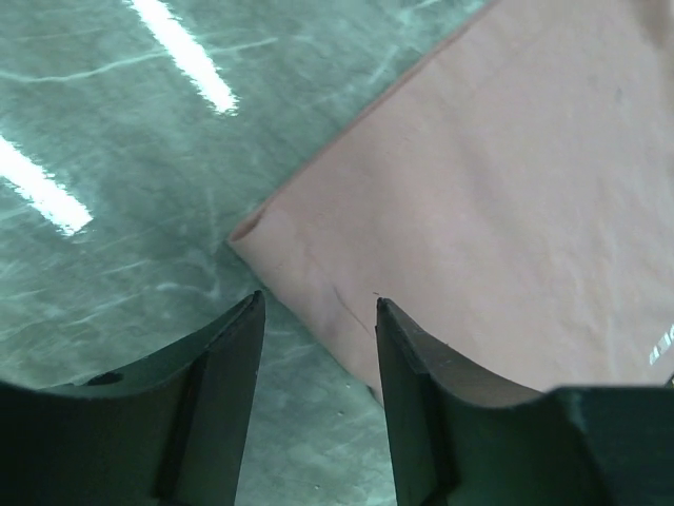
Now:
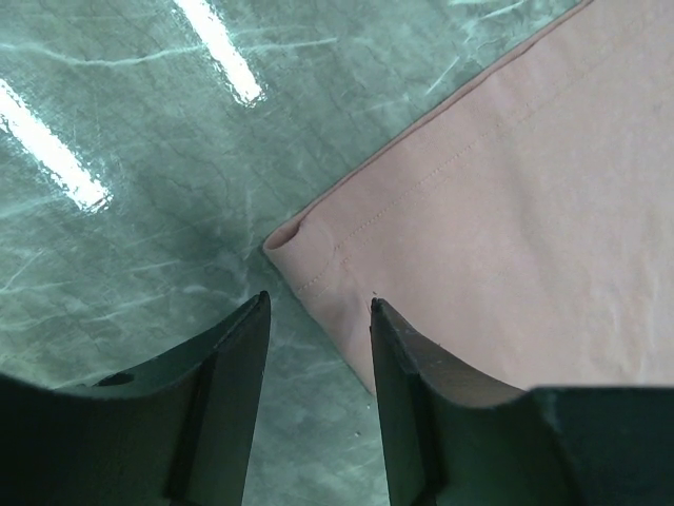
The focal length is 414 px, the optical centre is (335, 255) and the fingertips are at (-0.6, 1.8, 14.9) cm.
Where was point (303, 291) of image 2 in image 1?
[270, 279]
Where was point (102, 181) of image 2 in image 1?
[68, 191]
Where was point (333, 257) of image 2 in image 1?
[296, 245]
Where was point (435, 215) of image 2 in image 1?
[391, 197]
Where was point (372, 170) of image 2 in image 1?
[326, 159]
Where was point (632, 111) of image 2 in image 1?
[570, 83]
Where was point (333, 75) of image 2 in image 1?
[278, 72]
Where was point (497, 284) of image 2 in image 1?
[458, 258]
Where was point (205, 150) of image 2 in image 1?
[163, 153]
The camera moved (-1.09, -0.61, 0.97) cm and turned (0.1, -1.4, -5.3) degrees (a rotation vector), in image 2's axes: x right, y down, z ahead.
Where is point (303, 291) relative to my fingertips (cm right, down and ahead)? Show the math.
In image 1: (270, 279)
Lens distortion: small
Corrected for the turn = (270, 279) rotated by (-0.1, 1.4, 5.3) degrees = (278, 274)
Disparity in x = 278 - 303 = -25 px
Pixels from centre = 278 - 335 = -57 px
Depth = (focal length × move right - pixels from centre × move ahead) / disparity = (414 × (-1.09) - (-57) × 0.97) / (-25) = (-451.26 - (-55.29)) / (-25) = -395.97 / (-25) = 15.8 cm
Right of the camera = (x - centre x) × depth / focal length = (303 - 335) × 15.8 / 414 = -1.2 cm
Down from the camera = (y - centre y) × depth / focal length = (291 - 255) × 15.8 / 414 = 1.4 cm
Offset = (right, down, depth) - fingertips = (-1.2, 1.4, 15.8) - (-0.6, 1.8, 14.9) = (-0.6, -0.4, 0.9) cm
Would closing now pinch that exact spot? maybe
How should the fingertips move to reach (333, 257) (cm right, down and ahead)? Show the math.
In image 1: (296, 245)
Lens distortion: small
Corrected for the turn = (296, 245) rotated by (-0.1, 1.4, 5.3) degrees = (307, 243)
Disparity in x = 307 - 333 = -26 px
Pixels from centre = 307 - 335 = -28 px
Depth = (focal length × move right - pixels from centre × move ahead) / disparity = (414 × (-1.09) - (-28) × 0.97) / (-26) = (-451.26 - (-27.16)) / (-26) = -424.1 / (-26) = 16.3 cm
Right of the camera = (x - centre x) × depth / focal length = (333 - 335) × 16.3 / 414 = -0.1 cm
Down from the camera = (y - centre y) × depth / focal length = (257 - 255) × 16.3 / 414 = 0.1 cm
Offset = (right, down, depth) - fingertips = (-0.1, 0.1, 16.3) - (-0.6, 1.8, 14.9) = (0.5, -1.7, 1.4) cm
Would closing now pinch that exact spot? no
